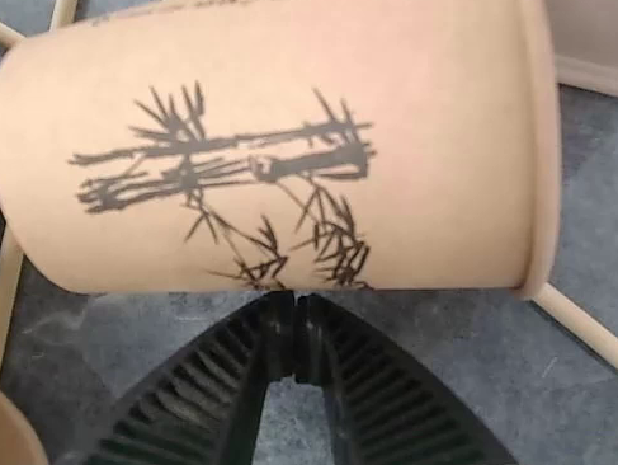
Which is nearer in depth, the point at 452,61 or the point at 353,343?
The point at 452,61 is nearer the lens.
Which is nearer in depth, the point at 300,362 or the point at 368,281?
The point at 368,281 is nearer the lens.
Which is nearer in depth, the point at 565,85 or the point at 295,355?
The point at 295,355 is nearer the lens.
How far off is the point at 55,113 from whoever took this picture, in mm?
Approximately 100 mm.
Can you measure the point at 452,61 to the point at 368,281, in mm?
They're about 39 mm apart.
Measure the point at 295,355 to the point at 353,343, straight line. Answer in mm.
It's about 18 mm.
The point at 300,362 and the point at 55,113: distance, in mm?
My estimate is 67 mm.
